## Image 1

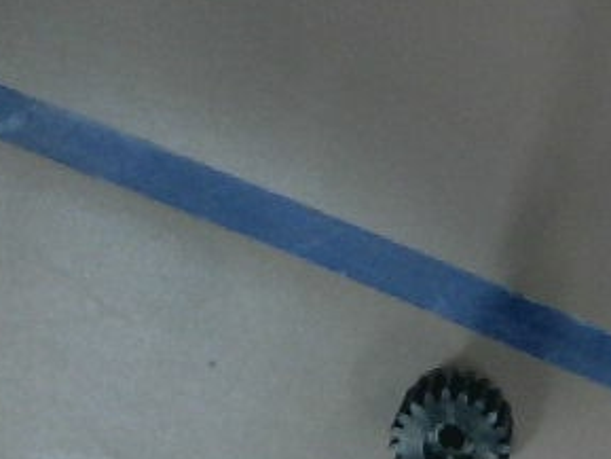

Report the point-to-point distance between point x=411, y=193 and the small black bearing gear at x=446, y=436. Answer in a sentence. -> The direct distance between point x=411, y=193 and the small black bearing gear at x=446, y=436 works out to 4.5 centimetres.
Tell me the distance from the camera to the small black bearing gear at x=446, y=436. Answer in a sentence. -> The estimated depth of the small black bearing gear at x=446, y=436 from the camera is 18.0 centimetres.
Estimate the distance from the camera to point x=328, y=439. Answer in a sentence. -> The camera is separated from point x=328, y=439 by 19.3 centimetres.
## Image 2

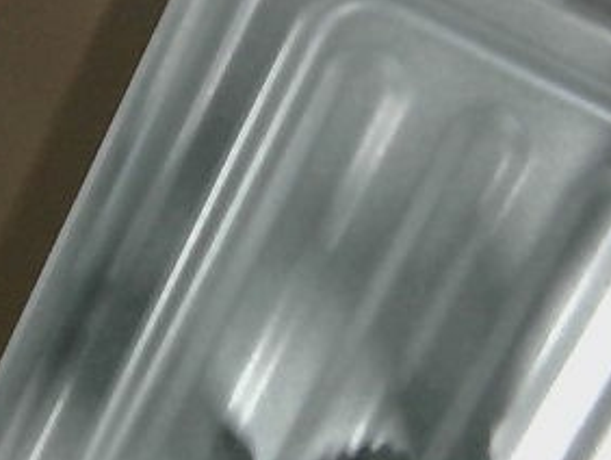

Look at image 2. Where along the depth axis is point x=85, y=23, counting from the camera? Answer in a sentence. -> The photo places point x=85, y=23 at a depth of 14.5 centimetres.
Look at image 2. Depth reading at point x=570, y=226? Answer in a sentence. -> Measured from the camera, point x=570, y=226 is 15.2 centimetres away.
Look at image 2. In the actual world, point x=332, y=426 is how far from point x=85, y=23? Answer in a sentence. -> Going straight from point x=332, y=426 to point x=85, y=23 covers 7.1 centimetres.
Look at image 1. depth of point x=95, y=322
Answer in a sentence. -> Point x=95, y=322 has a depth from the camera of 20.0 centimetres.
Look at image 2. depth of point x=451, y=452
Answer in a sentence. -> The range from the camera to point x=451, y=452 is 15.9 centimetres.
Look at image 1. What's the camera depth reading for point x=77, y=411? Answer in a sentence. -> The z-distance from the camera to point x=77, y=411 is 20.6 centimetres.
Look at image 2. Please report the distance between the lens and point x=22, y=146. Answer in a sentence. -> The camera sees point x=22, y=146 at a depth of 14.8 centimetres.
